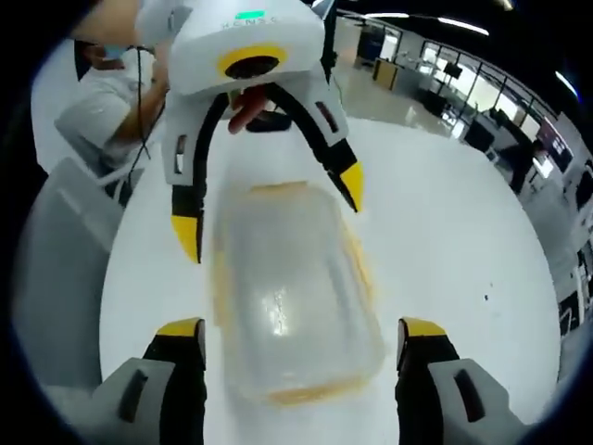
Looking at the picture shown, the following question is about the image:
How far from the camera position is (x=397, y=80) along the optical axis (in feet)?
9.578

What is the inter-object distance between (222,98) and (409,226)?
0.924 ft

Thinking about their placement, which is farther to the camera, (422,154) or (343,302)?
(422,154)

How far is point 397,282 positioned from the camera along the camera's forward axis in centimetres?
21.5

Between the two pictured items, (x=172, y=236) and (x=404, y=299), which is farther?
(x=172, y=236)

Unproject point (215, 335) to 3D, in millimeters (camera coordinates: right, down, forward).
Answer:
(-87, 111, 170)

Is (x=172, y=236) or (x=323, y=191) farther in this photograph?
(x=323, y=191)

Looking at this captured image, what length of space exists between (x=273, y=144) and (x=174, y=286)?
0.969ft

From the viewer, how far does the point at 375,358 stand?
0.164 m

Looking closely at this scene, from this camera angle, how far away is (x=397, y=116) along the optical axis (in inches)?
92.48

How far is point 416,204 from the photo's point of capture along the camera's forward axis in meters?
0.292

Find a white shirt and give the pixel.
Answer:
[107,102]

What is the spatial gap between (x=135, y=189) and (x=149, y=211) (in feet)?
0.293

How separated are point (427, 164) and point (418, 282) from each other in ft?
1.010

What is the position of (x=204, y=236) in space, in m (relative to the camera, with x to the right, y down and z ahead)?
(-0.122, 0.010, 0.232)

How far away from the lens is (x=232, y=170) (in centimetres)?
30.2

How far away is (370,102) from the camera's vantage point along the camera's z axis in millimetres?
2536

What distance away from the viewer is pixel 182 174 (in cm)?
11.0
